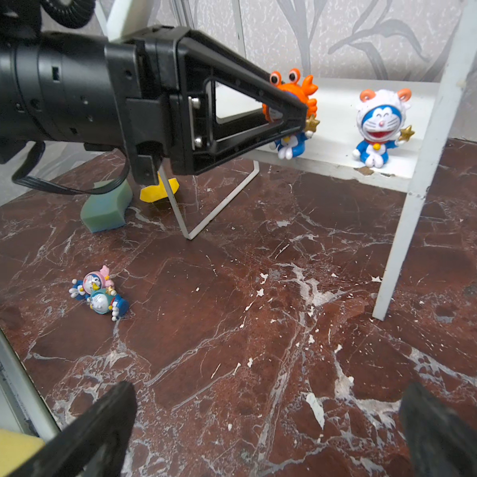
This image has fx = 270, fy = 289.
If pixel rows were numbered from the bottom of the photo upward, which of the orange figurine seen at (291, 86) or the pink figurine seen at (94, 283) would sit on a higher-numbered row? The orange figurine.
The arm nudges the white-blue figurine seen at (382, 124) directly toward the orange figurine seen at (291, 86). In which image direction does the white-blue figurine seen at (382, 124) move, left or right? Left.
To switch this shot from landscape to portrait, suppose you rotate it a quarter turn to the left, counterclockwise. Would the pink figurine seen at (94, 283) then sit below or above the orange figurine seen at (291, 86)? Below.
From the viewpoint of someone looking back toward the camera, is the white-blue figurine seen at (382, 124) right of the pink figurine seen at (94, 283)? No.
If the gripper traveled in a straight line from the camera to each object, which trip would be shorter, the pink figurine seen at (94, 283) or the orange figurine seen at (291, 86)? The orange figurine.
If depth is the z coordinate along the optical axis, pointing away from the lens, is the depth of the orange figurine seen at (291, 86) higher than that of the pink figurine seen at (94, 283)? No.
